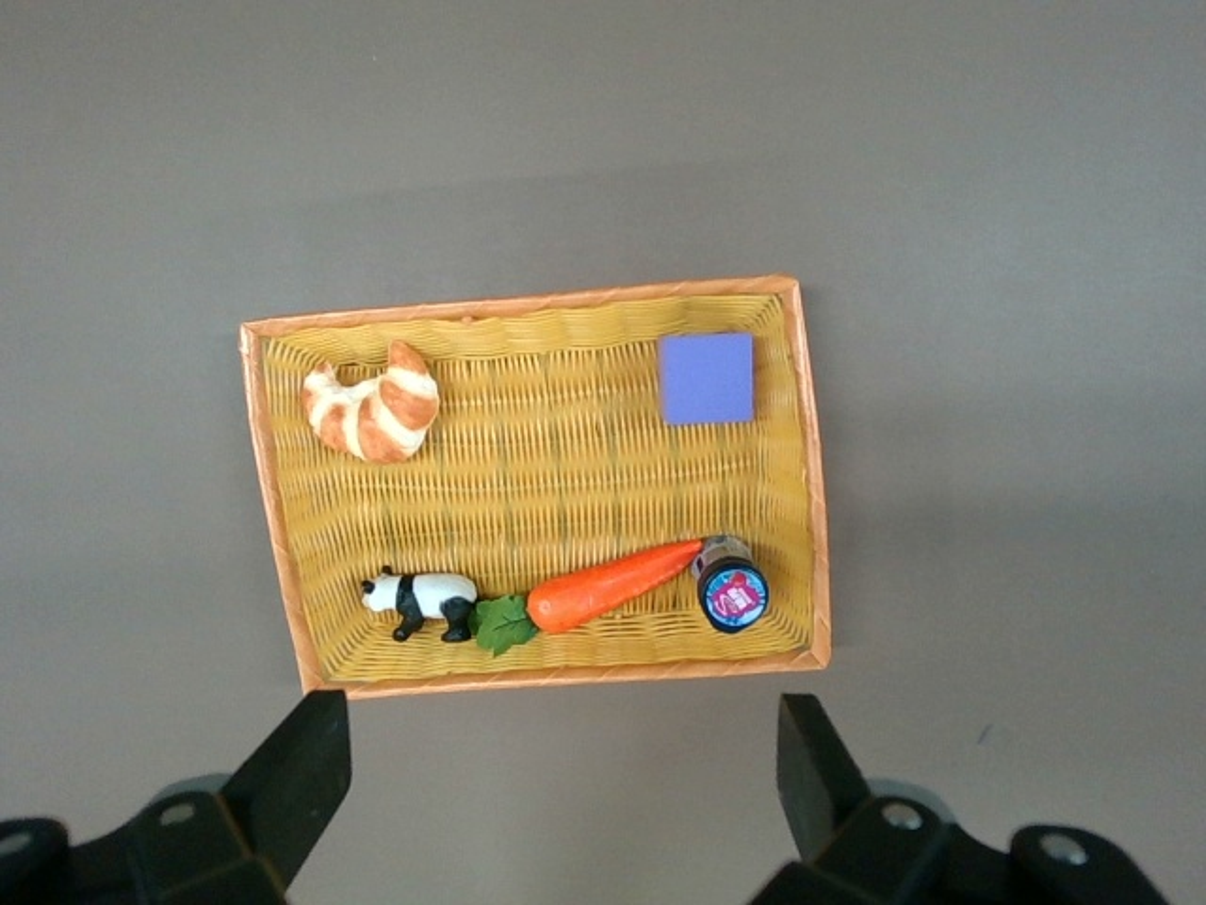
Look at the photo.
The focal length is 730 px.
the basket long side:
0.397 m
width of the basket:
0.278 m
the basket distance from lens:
0.577 m
